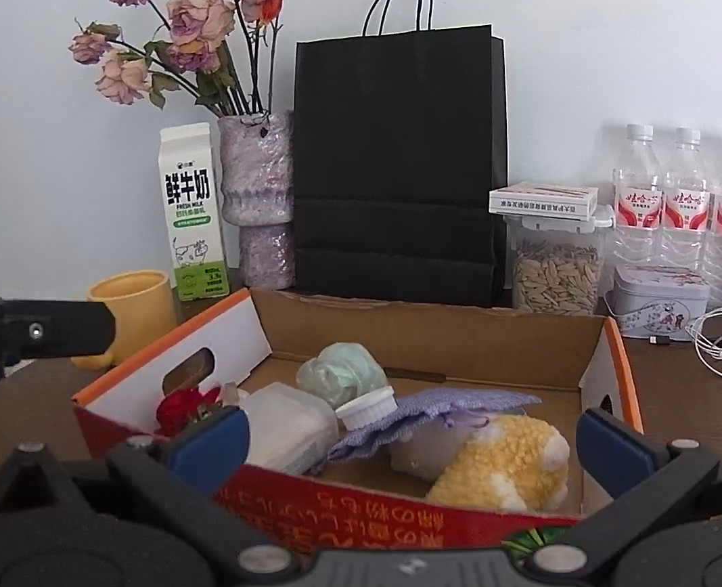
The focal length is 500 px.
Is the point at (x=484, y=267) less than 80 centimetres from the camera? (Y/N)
Y
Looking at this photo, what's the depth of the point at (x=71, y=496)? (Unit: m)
The camera is 0.066 metres from the point at (x=71, y=496).
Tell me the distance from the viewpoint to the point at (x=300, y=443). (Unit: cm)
Maybe 30.3 centimetres.
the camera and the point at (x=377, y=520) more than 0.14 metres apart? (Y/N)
Y
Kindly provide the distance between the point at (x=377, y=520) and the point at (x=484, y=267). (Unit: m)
Estimated: 0.380 metres.
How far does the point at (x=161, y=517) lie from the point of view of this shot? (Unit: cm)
About 6.7 centimetres.
